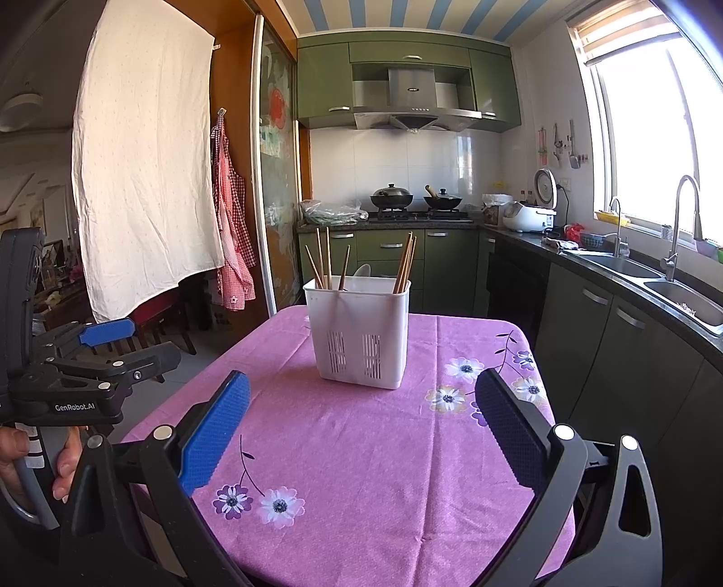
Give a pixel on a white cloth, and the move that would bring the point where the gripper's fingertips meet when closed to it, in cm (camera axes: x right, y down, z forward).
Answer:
[145, 172], offset (-84.5, -53.3, 64.3)

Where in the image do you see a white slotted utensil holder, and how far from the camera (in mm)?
[359, 332], 380 mm

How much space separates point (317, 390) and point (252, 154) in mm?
1208

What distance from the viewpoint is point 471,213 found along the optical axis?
2.08 m

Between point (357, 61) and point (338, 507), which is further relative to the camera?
point (357, 61)

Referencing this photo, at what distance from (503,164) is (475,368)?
2.35 metres

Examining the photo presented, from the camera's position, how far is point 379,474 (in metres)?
0.27

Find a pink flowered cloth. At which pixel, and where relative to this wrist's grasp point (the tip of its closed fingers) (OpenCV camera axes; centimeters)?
(371, 452), offset (1.4, 14.8, 16.8)

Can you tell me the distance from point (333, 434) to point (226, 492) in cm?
15.8

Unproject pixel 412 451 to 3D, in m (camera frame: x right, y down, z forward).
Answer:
(0.064, 0.183, 0.293)

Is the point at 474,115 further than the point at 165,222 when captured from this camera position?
Yes

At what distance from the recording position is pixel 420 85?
64.72 inches

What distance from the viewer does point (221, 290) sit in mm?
1291

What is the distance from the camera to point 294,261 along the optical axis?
1900mm

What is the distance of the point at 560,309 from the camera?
896 millimetres

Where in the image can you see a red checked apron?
(231, 217)

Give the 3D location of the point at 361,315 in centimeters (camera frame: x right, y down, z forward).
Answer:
(0.3, 2.3, 36.8)

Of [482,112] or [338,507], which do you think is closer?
[338,507]

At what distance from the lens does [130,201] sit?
0.73 meters

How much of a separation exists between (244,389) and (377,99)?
2.55 meters

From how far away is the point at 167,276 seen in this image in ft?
3.18
